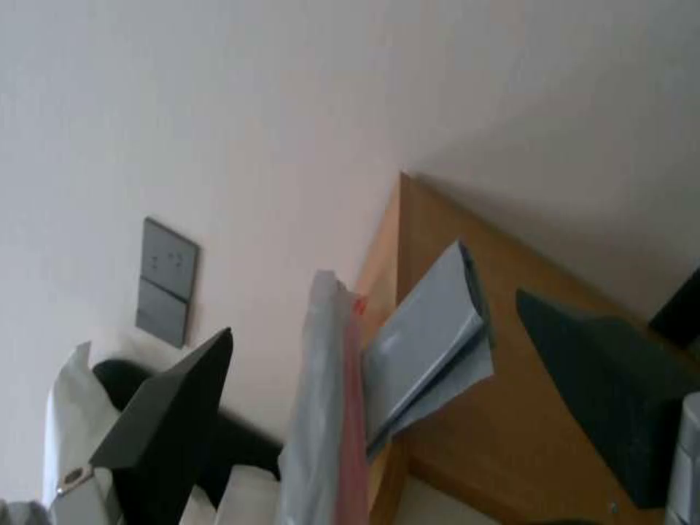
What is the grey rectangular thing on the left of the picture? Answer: A wall socket panel
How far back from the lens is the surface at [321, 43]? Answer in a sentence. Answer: Relative to the camera, the surface at [321, 43] sits at a depth of 15.9 inches.
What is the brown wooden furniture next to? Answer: The wooden furniture is next to the pale wall.
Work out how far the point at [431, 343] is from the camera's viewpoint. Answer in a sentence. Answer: The camera sees the point at [431, 343] at a depth of 6.9 inches.
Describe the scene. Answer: A tilted indoor view shows a pale wall with a grey socket panel and a brown wooden piece of furniture against it. Silvery-grey, plastic-looking material with a reddish strip is in front of the wood. Dark gripper fingers reach in from both sides.
